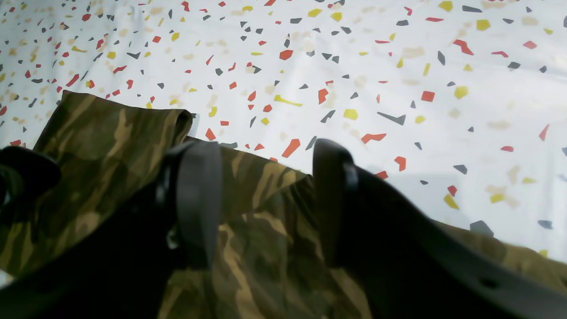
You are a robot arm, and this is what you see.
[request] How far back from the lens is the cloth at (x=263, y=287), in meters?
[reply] 0.221 meters
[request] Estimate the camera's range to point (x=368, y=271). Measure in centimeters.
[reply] 8.4 centimeters
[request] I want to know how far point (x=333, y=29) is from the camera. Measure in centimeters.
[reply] 29.9 centimeters
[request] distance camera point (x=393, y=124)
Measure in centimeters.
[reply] 25.5 centimeters
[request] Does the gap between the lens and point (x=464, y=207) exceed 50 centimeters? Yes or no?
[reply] no
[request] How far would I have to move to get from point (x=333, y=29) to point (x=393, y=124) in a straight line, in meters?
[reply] 0.114 meters
